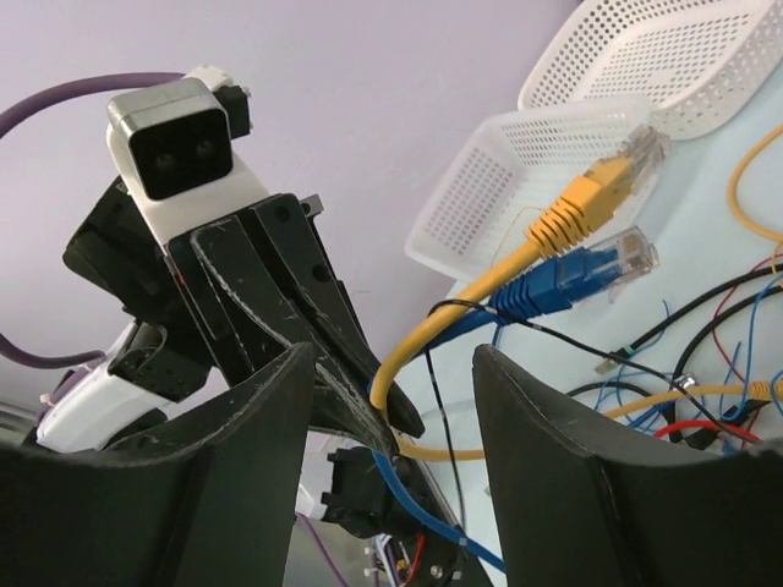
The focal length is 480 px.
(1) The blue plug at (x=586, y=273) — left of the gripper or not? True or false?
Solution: False
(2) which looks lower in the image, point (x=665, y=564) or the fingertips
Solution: In the image, point (x=665, y=564) appears lower than the fingertips.
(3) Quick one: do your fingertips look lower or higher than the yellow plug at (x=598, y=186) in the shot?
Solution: The fingertips are lower in the shot.
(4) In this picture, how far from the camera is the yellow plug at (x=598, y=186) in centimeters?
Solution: Close to 11.8 centimetres.
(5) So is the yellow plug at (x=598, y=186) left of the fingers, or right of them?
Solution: That's right.
